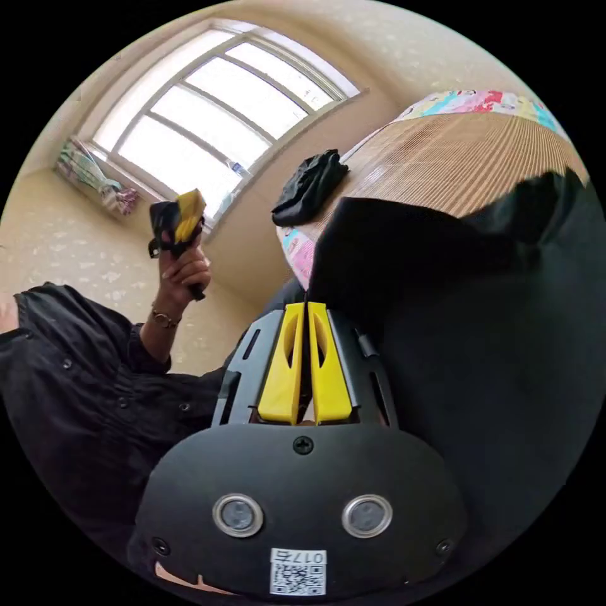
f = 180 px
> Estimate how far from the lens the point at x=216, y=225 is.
1.32 m.
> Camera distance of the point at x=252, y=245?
1.46 m.
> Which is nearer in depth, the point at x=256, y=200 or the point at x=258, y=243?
The point at x=256, y=200.
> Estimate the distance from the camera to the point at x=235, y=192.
1.23 m.
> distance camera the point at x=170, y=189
1.09 m.
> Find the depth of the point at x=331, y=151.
0.51 m.
